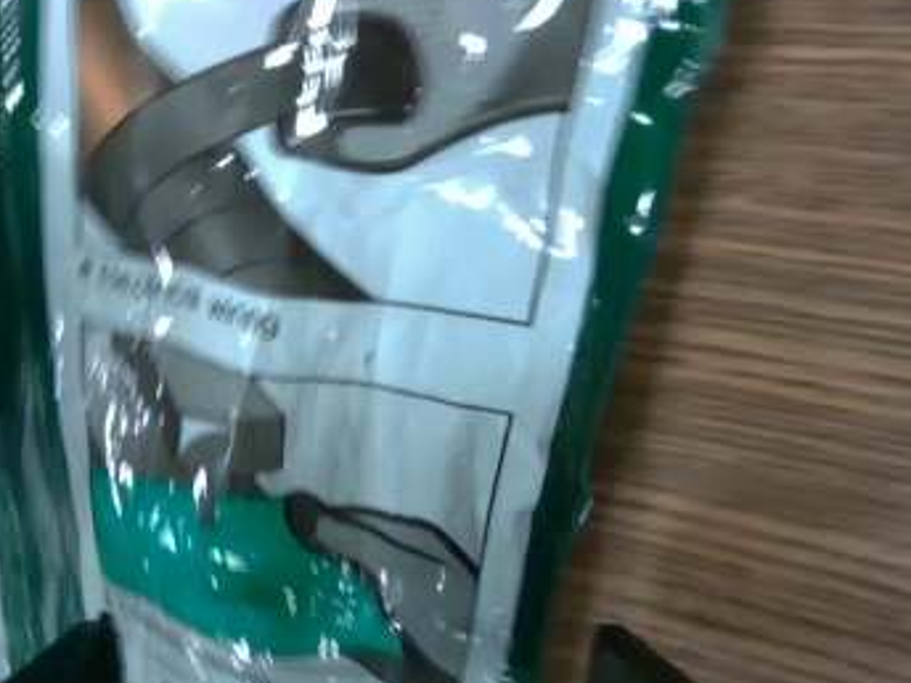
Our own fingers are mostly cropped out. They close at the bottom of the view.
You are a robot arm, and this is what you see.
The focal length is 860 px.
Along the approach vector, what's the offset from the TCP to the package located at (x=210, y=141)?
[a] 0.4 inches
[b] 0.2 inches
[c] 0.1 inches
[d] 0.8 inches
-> [d]
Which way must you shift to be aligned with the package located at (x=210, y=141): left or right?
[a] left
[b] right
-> [a]
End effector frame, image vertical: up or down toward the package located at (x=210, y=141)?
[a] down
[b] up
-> [b]
